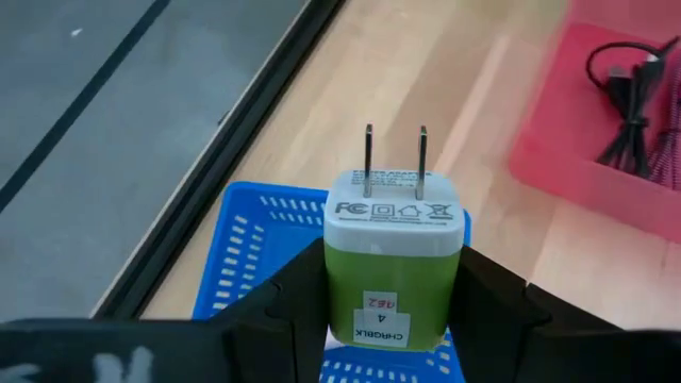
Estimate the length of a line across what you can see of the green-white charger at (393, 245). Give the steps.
Physical size ~ 4.7 cm
Edges: (389, 349), (396, 170)
Size in the image = sqrt((396 - 389)**2 + (349 - 170)**2) = 179 px
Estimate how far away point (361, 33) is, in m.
0.323
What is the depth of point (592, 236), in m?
0.246
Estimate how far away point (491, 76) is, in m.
0.297
